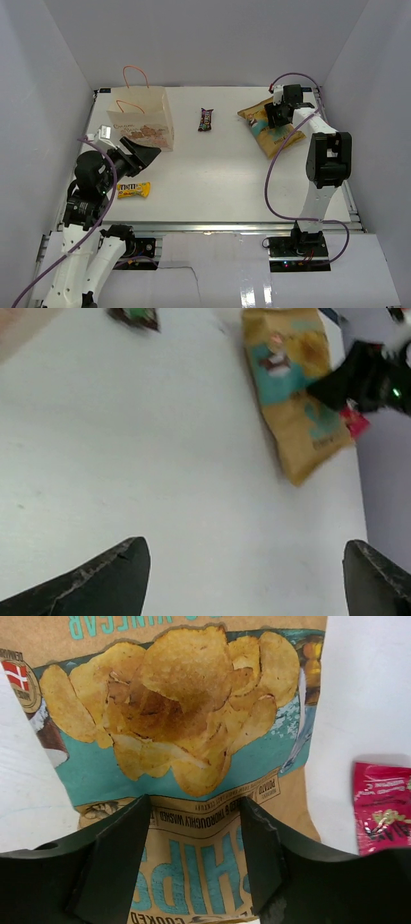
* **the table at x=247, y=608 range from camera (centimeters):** 56
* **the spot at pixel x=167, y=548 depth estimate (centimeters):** 50
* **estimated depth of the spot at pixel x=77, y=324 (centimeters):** 49
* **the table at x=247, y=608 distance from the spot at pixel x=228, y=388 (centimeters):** 31
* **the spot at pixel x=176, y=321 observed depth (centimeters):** 60
